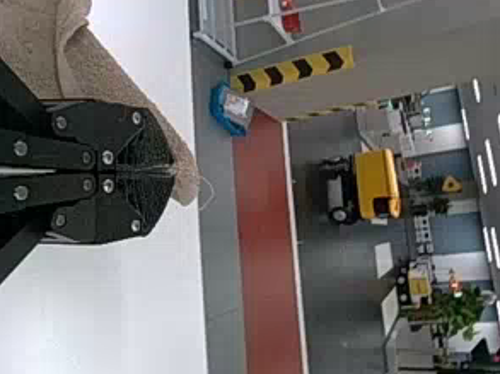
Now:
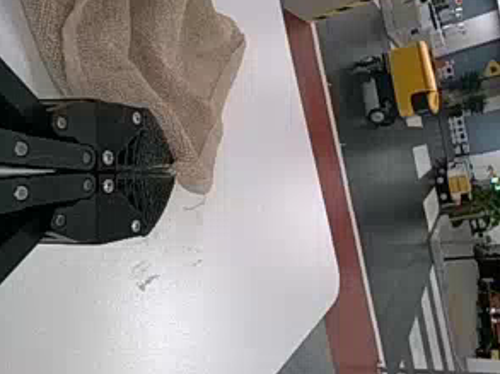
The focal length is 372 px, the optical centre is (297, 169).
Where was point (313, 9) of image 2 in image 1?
[284, 111]
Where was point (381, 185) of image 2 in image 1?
[337, 285]
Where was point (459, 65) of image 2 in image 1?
[426, 168]
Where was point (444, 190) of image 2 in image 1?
[404, 291]
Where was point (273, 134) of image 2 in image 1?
[150, 319]
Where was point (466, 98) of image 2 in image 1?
[431, 199]
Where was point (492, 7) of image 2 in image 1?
[457, 120]
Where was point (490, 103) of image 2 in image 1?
[454, 206]
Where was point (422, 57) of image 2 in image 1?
[386, 163]
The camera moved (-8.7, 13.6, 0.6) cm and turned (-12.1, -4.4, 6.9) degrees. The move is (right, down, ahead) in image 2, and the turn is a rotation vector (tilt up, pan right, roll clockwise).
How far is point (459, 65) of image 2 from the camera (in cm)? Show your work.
Same point in image 1: (426, 168)
Lens distortion: small
Corrected for the turn = (426, 168) rotated by (12.1, 4.4, -6.9) degrees = (457, 69)
Parallax in y = 69 - 65 = 4 px, too small to triangulate
Depth ~ 1315.8 cm
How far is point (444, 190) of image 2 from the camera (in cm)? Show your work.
Same point in image 1: (404, 291)
Lens distortion: small
Corrected for the turn = (404, 291) rotated by (12.1, 4.4, -6.9) degrees = (440, 196)
Parallax in y = 196 - 190 = 6 px, too small to triangulate
Depth ~ 835.2 cm
